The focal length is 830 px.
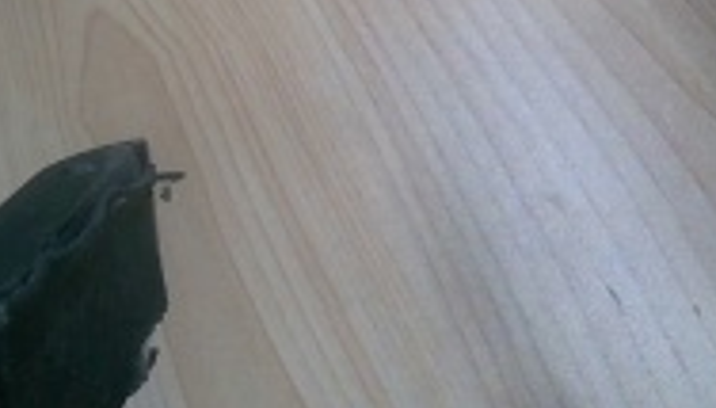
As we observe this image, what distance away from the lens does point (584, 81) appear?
19.7 centimetres

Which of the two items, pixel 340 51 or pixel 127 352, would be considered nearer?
pixel 127 352

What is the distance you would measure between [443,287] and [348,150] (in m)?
0.041

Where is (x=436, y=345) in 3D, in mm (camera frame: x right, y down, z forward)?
(17, 30, 177)

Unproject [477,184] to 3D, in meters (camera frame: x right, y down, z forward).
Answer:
(0.028, -0.005, 0.190)

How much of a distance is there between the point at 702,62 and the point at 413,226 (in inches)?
3.22

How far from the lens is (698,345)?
17.0 cm

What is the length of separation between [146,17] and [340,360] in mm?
107

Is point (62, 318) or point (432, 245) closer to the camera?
point (62, 318)

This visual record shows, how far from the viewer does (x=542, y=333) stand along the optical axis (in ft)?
0.575

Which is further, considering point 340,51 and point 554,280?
point 340,51

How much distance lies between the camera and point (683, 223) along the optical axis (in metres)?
0.180

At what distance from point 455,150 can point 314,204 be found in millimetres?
35

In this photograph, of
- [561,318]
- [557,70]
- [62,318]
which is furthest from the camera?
[557,70]

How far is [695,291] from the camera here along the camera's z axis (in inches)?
6.85

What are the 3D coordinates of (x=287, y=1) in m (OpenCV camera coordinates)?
(-0.018, -0.054, 0.218)

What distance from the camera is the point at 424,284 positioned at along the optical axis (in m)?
0.183

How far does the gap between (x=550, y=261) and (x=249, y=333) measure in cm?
6.7

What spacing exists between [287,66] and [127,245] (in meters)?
0.125

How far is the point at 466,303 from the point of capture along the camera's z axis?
0.180 m

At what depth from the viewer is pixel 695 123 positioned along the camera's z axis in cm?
18.9

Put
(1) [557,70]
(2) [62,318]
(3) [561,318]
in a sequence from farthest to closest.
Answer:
(1) [557,70], (3) [561,318], (2) [62,318]

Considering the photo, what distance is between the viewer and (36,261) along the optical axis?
74 millimetres
